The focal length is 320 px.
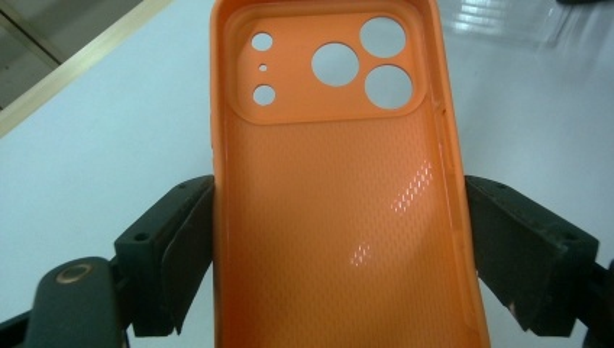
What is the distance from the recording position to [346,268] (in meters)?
0.089

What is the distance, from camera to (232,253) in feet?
0.290

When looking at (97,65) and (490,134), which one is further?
(97,65)

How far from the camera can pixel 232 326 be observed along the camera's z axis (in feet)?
0.278

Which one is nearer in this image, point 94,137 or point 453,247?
point 453,247

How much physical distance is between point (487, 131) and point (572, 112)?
1.83 inches

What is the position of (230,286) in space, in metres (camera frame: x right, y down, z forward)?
(-0.021, 0.031, 0.087)

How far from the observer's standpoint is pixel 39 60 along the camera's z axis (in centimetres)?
114.6

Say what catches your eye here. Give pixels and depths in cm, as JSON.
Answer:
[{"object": "case", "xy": [341, 218], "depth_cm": 9.1}]

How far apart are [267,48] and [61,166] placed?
247 mm

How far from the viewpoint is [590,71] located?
0.187 meters

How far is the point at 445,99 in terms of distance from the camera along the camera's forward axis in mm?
90

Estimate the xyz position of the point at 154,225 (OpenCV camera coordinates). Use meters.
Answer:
(-0.032, 0.011, 0.065)

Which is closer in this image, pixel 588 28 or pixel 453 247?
pixel 453 247

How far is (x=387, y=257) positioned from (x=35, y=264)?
0.244m

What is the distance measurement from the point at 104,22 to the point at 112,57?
4.039ft

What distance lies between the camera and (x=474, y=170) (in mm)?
174

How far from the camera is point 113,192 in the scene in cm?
22.9
